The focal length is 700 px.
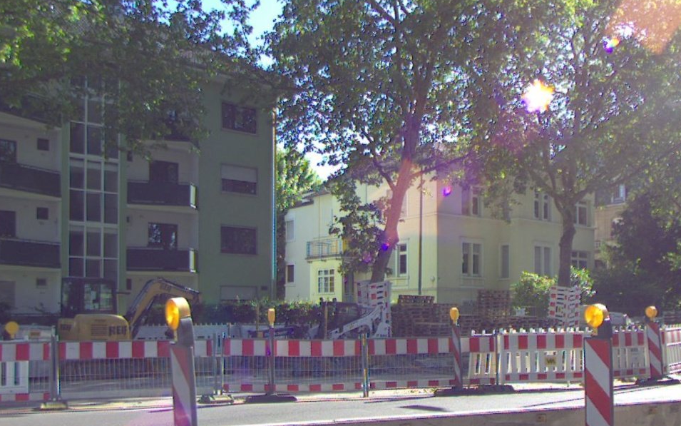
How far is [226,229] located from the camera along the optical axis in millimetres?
37734

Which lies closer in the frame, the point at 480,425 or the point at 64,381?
the point at 480,425

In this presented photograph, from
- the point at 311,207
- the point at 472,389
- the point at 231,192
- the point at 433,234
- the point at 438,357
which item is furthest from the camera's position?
the point at 311,207

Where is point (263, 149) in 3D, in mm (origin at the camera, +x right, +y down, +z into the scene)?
(-3788, -2950, 34915)

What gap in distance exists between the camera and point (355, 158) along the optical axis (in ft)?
94.4

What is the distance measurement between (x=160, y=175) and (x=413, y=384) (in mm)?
20629

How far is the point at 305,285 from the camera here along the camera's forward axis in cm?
5597

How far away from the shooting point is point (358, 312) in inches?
936

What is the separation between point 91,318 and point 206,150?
52.6 feet

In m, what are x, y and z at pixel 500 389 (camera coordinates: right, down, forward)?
(2.68, 2.85, 11.60)

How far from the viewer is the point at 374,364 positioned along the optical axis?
1863 centimetres

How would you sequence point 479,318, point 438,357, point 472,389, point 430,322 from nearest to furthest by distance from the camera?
point 472,389 < point 438,357 < point 430,322 < point 479,318

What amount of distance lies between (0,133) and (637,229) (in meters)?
39.9

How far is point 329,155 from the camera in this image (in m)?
31.7

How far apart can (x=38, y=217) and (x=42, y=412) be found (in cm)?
2066

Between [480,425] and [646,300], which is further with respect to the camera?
[646,300]

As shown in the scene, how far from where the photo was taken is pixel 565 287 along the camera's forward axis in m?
33.6

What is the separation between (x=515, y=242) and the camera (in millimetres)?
44369

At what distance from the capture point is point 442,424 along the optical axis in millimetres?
6121

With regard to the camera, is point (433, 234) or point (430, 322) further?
point (433, 234)

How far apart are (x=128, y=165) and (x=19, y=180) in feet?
18.2

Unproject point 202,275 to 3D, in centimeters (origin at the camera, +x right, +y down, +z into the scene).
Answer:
(-637, 275, 3214)

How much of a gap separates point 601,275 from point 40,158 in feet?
110
